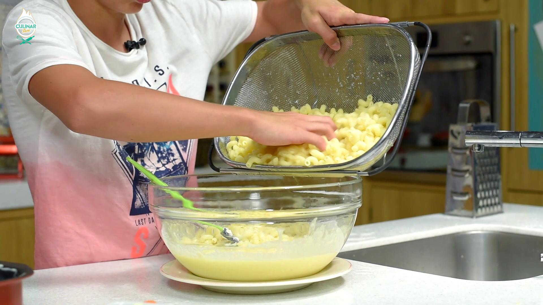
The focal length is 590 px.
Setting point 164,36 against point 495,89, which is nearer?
point 164,36

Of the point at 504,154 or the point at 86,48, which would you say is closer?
the point at 86,48

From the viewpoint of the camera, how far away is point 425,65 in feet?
9.14

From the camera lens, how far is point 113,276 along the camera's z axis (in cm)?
93

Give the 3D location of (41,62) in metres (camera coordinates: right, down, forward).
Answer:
(-0.35, -0.14, 0.89)

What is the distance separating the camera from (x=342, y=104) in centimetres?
109

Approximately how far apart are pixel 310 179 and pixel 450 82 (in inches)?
78.9

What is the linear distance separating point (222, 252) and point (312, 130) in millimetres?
236

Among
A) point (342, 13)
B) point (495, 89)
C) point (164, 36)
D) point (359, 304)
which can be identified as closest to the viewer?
point (359, 304)

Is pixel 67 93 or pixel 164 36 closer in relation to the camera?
pixel 67 93

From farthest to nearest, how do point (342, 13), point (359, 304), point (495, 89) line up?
point (495, 89), point (342, 13), point (359, 304)

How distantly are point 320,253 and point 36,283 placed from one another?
43 cm

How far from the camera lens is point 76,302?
0.78 m

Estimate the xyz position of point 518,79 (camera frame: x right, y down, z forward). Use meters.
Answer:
(1.07, -0.32, 2.55)

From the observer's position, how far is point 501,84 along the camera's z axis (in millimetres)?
2572

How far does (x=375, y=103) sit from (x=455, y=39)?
185 cm

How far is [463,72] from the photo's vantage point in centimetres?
268

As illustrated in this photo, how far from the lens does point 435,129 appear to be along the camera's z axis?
2.77 metres

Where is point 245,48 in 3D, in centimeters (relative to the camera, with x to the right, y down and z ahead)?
(-15, -61, 346)

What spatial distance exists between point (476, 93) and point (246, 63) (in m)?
1.74

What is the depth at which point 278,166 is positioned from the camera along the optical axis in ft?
3.08

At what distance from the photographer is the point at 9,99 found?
3.65ft

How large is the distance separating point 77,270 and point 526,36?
7.17 feet
